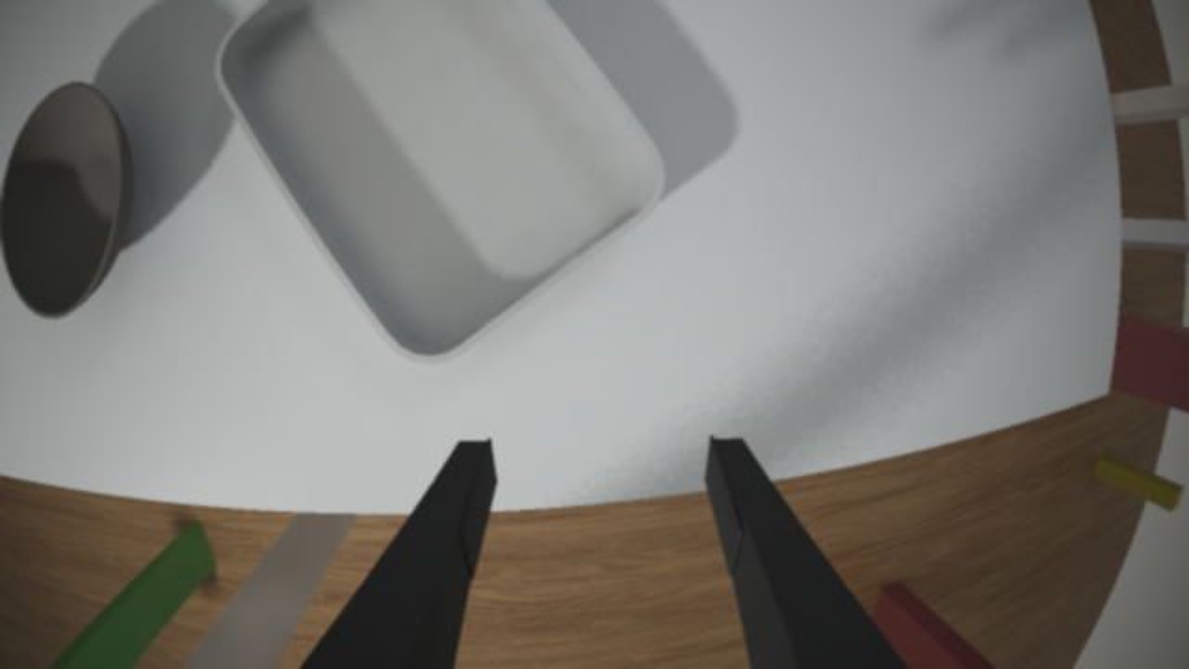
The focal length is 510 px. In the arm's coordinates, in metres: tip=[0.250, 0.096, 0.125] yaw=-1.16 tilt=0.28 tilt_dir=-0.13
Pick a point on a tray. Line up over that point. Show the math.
Tray: pixel (439, 153)
Spot straight below the gripper: (555, 340)
Gap right in the image ≈ -0.062 m
Gap up in the image ≈ 0.106 m
Image right, in the arm's axes = (cos(yaw), sin(yaw)) = (cos(-1.16), sin(-1.16)) = (0.399, -0.917)
Image up, in the arm's axes = (-sin(yaw), cos(yaw)) = (0.917, 0.399)
Move = gap right * image right + gap up * image up = -0.062 * (0.399, -0.917) + 0.106 * (0.917, 0.399) = (0.072, 0.099) m
Goal = tip + move = (0.250, 0.096) + (0.072, 0.099) = (0.322, 0.195) m
Distance to move = sqrt(0.072^2 + 0.099^2) = 0.122 m
Lined up before moving (within 0.02 m)? 0.122 >= 0.02, so no
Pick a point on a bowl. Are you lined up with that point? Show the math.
Bowl: pixel (65, 199)
Spot straight below the gripper: (555, 340)
Gap right in the image ≈ -0.362 m
Gap up in the image ≈ 0.116 m
Image right, in the arm's axes = (cos(yaw), sin(yaw)) = (cos(-1.16), sin(-1.16)) = (0.399, -0.917)
Image up, in the arm's axes = (-sin(yaw), cos(yaw)) = (0.917, 0.399)
Move = gap right * image right + gap up * image up = -0.362 * (0.399, -0.917) + 0.116 * (0.917, 0.399) = (-0.038, 0.378) m
Goal = tip + move = (0.250, 0.096) + (-0.038, 0.378) = (0.212, 0.474) m
Distance to move = sqrt((-0.038)^2 + 0.378^2) = 0.380 m
Lined up (within 0.02 m)? 0.380 >= 0.02, so no
